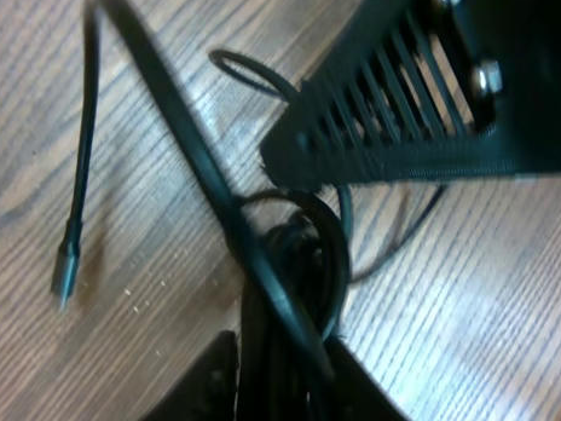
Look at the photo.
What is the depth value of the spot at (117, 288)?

8.6in, roughly.

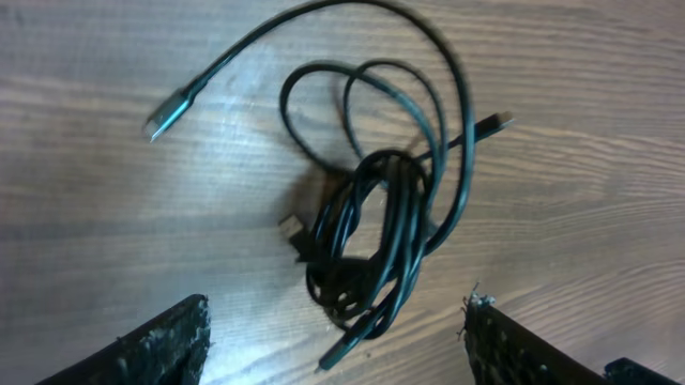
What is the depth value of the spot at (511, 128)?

12.3in, roughly.

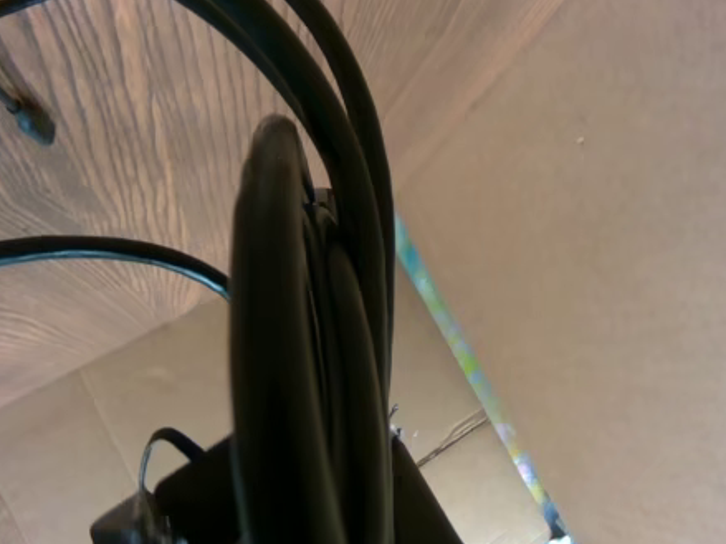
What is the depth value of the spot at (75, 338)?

26.9in, roughly.

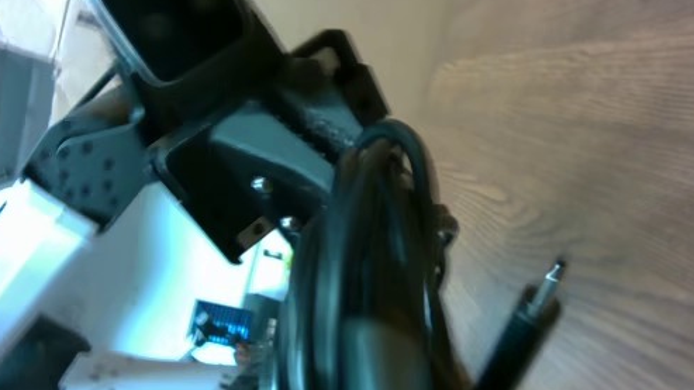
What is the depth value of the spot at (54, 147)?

10.0in, roughly.

